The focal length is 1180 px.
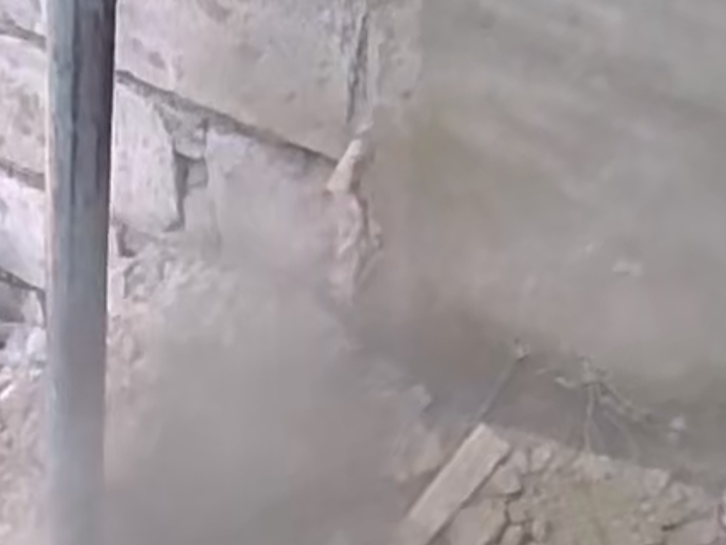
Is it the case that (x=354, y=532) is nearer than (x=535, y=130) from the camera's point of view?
No

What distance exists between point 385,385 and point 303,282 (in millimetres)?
140

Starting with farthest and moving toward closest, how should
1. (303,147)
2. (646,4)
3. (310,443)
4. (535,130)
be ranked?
1. (310,443)
2. (303,147)
3. (535,130)
4. (646,4)

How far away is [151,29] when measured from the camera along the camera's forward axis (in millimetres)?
1116

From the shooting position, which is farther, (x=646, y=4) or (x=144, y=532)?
(x=144, y=532)

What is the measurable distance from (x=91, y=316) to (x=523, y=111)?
0.38 metres

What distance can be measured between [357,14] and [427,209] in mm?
212

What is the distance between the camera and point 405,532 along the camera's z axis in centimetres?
119.6

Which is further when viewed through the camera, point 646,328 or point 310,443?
point 310,443

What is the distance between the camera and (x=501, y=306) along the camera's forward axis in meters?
1.12

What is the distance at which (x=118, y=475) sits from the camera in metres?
1.25

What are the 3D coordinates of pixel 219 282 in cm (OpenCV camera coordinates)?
(-16.1, 1.2, 132.1)

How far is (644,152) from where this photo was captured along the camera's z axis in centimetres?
91.7

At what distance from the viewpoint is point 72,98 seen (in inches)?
32.33

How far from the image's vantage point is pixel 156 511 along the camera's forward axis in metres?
1.27

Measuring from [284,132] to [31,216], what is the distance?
1.462 feet

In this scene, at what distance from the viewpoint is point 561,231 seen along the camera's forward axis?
1.02 m

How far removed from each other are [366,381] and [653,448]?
0.986 feet

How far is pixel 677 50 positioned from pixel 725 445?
1.300ft

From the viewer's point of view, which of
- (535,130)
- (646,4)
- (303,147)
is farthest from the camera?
(303,147)

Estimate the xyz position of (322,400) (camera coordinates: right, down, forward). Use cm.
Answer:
(-4.4, 13.8, 126.9)

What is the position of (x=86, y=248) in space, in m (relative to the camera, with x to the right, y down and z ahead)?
(-0.209, -0.018, 0.883)

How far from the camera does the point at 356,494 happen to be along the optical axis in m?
1.23
